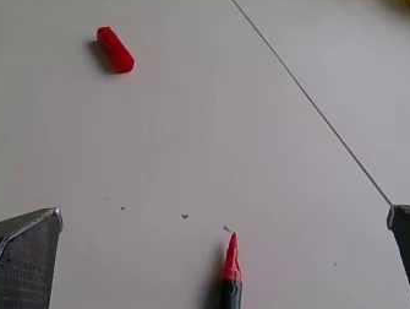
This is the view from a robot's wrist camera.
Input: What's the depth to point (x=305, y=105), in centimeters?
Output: 35.4
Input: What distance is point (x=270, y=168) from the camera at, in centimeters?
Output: 29.7
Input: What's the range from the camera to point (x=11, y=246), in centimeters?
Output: 7.3
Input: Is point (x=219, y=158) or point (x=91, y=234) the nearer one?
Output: point (x=91, y=234)
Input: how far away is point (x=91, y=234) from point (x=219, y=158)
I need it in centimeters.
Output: 9.6
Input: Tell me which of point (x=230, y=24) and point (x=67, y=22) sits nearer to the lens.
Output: point (x=67, y=22)
